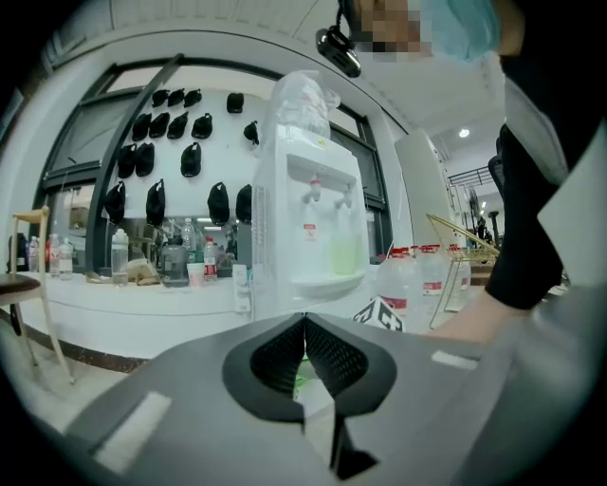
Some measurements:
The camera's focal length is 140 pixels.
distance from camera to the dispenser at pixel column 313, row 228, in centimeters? 35.2 cm
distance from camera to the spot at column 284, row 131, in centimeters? 29.8 cm
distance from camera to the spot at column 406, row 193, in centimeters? 134.6 cm
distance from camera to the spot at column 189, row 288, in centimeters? 46.1 cm
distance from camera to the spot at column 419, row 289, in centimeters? 68.4 cm
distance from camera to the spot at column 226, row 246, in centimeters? 82.3 cm
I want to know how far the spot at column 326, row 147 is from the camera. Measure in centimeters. 35.5 cm
